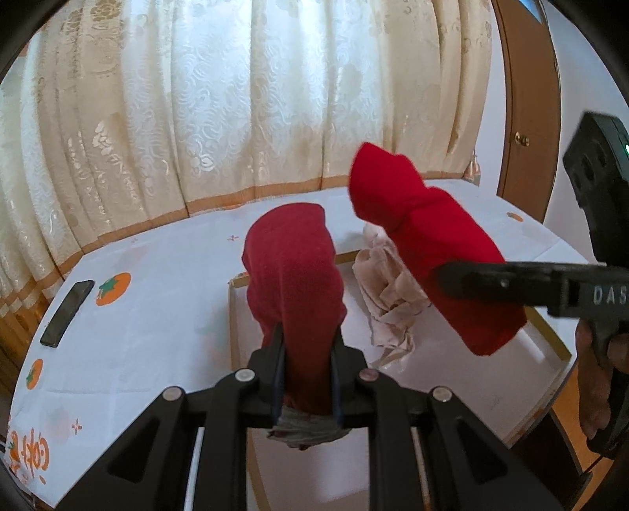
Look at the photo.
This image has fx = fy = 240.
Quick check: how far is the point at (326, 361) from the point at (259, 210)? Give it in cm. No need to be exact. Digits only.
43

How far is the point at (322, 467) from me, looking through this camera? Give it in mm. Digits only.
128

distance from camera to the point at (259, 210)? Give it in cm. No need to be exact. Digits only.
48

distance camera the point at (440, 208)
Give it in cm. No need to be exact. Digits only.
11

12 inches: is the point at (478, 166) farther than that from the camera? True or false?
True

